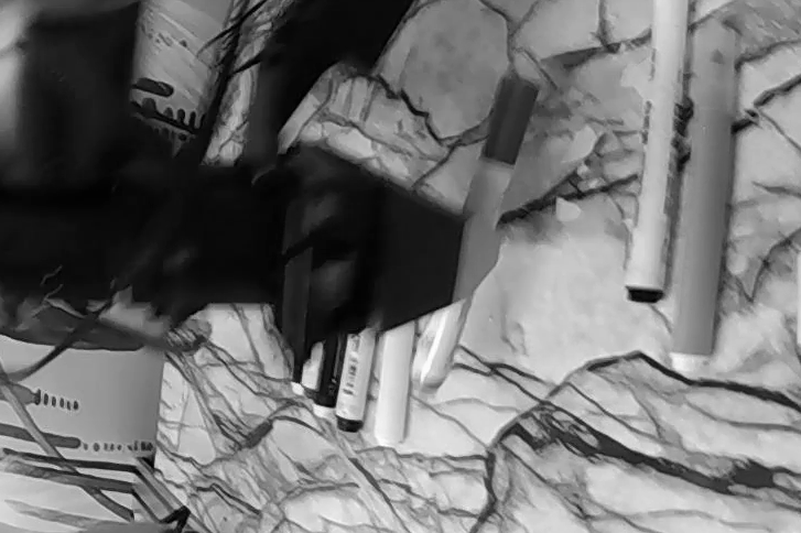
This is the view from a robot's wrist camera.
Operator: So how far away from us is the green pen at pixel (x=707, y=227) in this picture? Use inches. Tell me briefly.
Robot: Depth: 10.4 inches.
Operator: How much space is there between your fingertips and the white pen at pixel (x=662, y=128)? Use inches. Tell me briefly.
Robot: My estimate: 8.5 inches.
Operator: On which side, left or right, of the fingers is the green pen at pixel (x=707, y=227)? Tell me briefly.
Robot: Right!
